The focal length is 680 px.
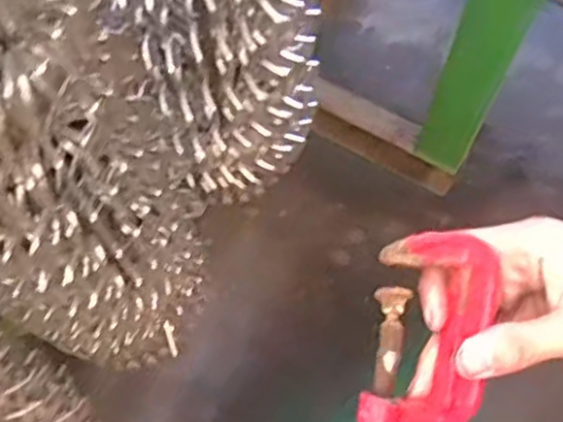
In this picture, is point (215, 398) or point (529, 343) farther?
point (215, 398)

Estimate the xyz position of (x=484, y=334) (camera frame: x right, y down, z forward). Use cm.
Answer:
(9.2, 5.6, 31.1)

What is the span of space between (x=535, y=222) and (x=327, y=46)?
138.2 centimetres

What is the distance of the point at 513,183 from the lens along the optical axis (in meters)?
1.51

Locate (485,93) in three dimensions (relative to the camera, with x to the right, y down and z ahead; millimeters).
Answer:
(279, -158, 980)

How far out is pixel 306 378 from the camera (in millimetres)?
1356

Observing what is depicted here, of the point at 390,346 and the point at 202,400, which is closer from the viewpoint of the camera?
the point at 390,346

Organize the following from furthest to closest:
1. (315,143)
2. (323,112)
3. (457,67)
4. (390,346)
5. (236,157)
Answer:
(315,143) > (323,112) > (457,67) > (236,157) > (390,346)

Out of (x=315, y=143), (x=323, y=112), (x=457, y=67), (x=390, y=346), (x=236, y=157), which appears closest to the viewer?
(x=390, y=346)

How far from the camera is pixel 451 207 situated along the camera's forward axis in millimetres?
1527

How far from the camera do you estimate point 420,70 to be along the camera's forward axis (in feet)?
5.64

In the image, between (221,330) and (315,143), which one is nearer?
(221,330)

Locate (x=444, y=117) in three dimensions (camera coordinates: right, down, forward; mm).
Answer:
(237, -134, 1041)

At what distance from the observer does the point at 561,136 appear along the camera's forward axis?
1609 mm

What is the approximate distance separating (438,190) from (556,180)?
42.5 cm

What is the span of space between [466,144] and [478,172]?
43.4cm

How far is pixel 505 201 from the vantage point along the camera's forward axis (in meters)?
1.50

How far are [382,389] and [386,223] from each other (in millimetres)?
1258

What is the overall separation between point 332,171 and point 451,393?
123.7 centimetres

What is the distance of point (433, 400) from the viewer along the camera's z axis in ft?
1.02

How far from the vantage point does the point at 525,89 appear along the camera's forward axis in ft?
5.32

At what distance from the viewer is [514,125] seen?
1.60 m

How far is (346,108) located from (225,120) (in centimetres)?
54.0
